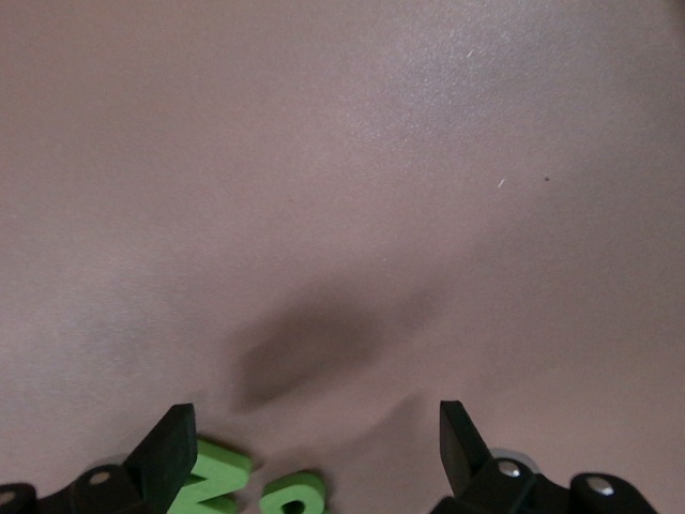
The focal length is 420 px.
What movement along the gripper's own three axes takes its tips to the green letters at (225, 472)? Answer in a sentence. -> The gripper-frame move from the fingertips to the green letters at (225, 472) is 3.7cm left, 2.5cm down and 0.3cm back.
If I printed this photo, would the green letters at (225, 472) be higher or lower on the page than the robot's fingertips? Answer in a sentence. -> In the photo, the green letters at (225, 472) appears lower than the robot's fingertips.
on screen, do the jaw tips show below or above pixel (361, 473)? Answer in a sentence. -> In the image, the jaw tips are above pixel (361, 473).
